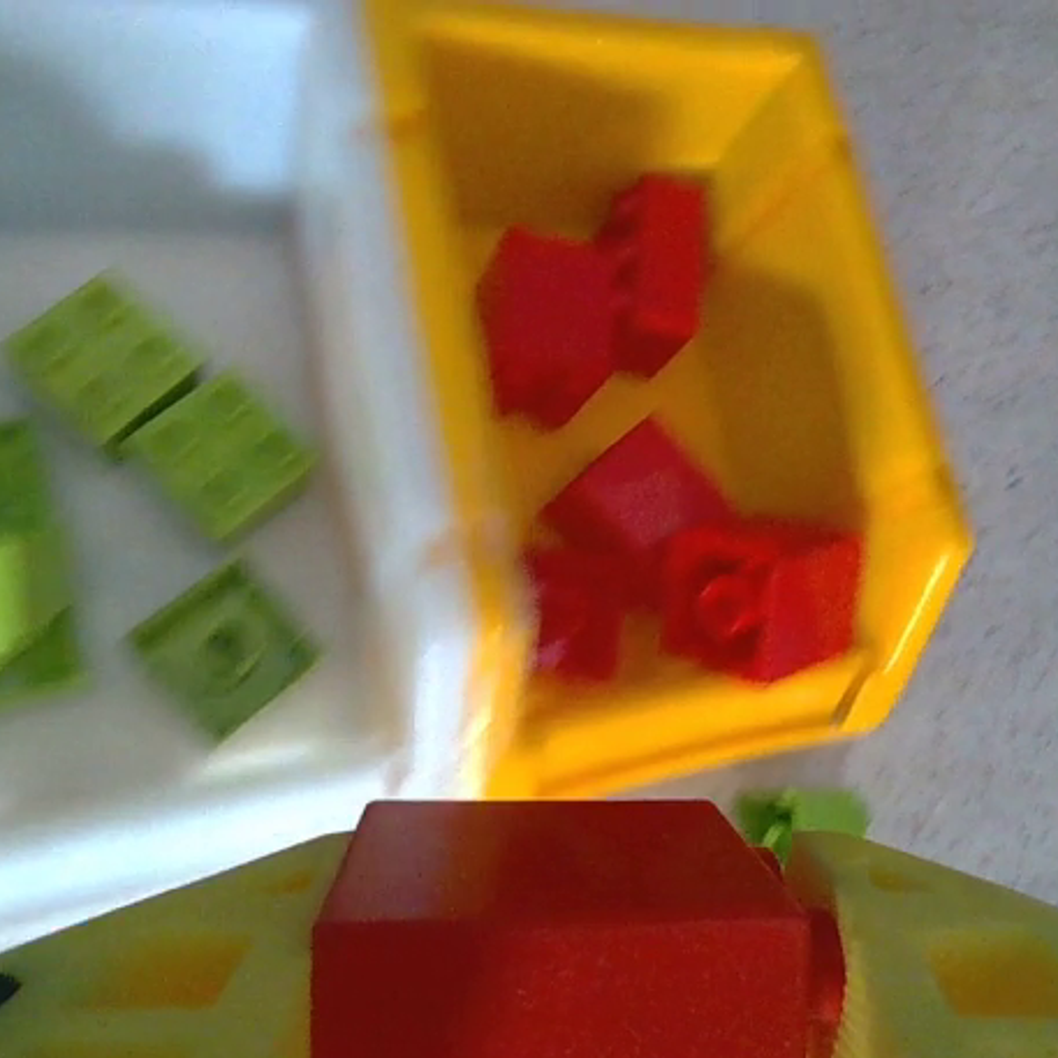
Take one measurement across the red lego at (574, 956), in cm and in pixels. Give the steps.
Real size ≈ 3.8 cm
Edge pixels: (313, 956), (811, 956)
Apparent size = 811 - 313 = 498 px
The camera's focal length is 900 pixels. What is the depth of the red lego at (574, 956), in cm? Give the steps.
Distance from the camera = focal length × real size / apparent size = 900 × 3.8 / 498 = 6.9 cm
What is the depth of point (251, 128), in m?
0.210
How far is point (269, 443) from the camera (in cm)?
21.8
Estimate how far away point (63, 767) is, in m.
0.205
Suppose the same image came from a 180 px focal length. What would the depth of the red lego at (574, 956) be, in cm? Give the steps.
Distance from the camera = focal length × real size / apparent size = 180 × 3.8 / 498 = 1.4 cm
